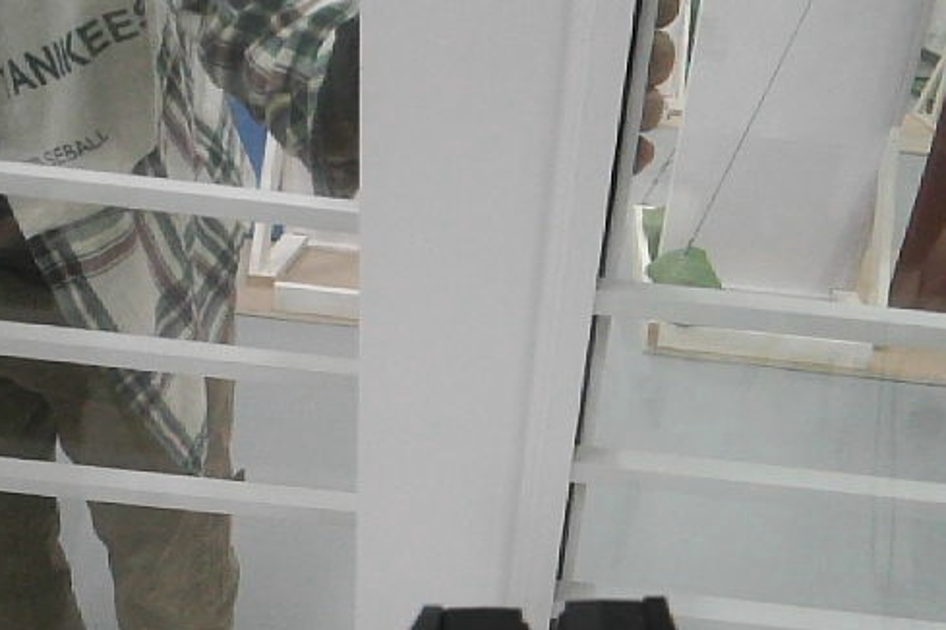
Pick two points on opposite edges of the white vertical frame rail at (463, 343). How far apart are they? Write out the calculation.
Physical span ≈ 8.0 cm
Edges: (359, 342), (586, 345)
Span in the image = sqrt((586 - 359)^2 + (345 - 342)^2) = 227 px
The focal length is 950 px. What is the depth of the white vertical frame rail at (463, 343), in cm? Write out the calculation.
Distance = focal length * physical span / span in the image = 950 * 8.0 / 227 = 33.5 cm
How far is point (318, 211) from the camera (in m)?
0.397
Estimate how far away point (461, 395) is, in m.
0.339
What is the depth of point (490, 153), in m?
0.299
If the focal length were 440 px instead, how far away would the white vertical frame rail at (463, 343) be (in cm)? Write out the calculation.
Distance = focal length * physical span / span in the image = 440 * 8.0 / 227 = 15.5 cm
